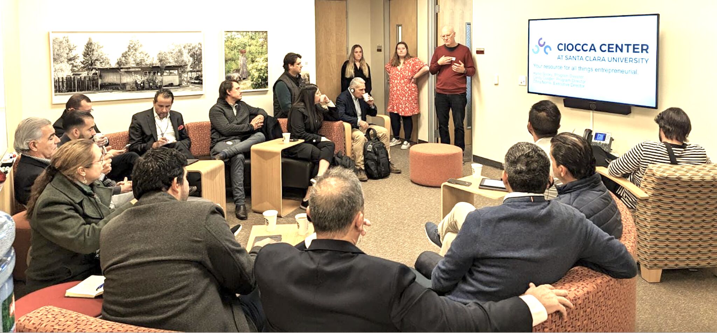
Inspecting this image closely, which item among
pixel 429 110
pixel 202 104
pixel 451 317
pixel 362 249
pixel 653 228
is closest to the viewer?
pixel 451 317

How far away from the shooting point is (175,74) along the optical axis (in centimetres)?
675

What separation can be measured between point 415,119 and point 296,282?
744 centimetres

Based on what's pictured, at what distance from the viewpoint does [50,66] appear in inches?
236

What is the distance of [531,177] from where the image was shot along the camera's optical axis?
93.6 inches

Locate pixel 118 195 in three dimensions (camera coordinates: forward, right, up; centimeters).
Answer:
(404, -156, -19)

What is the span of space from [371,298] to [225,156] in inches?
174

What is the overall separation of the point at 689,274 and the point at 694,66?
1942 millimetres

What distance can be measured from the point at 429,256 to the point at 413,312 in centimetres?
135

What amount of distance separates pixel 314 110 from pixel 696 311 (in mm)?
4073

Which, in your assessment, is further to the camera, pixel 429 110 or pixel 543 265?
pixel 429 110

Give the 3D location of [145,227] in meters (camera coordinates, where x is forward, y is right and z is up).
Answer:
(2.34, -0.81, -0.23)

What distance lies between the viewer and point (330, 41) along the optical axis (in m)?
9.52

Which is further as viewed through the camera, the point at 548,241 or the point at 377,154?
the point at 377,154

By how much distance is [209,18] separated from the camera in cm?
691

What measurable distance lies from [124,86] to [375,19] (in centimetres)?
471

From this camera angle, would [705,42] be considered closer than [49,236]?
No

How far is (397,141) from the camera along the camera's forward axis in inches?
369

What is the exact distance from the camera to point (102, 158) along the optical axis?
3676 mm

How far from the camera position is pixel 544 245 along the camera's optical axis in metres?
2.27

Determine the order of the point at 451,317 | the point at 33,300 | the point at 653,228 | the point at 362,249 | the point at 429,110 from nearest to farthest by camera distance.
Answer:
1. the point at 451,317
2. the point at 33,300
3. the point at 653,228
4. the point at 362,249
5. the point at 429,110

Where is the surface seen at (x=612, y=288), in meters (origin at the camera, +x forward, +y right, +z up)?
(2.38, 0.98, -0.47)

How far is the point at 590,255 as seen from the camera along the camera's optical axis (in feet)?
7.70
